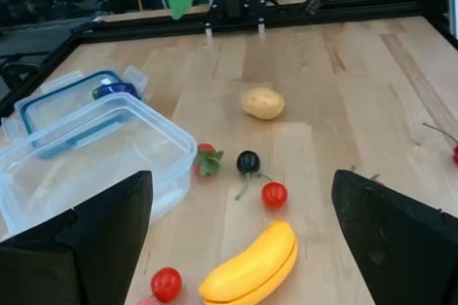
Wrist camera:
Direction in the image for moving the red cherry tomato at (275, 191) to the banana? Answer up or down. down
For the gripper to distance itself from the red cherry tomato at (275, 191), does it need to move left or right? left
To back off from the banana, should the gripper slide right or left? left
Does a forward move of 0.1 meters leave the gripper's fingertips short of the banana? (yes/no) no
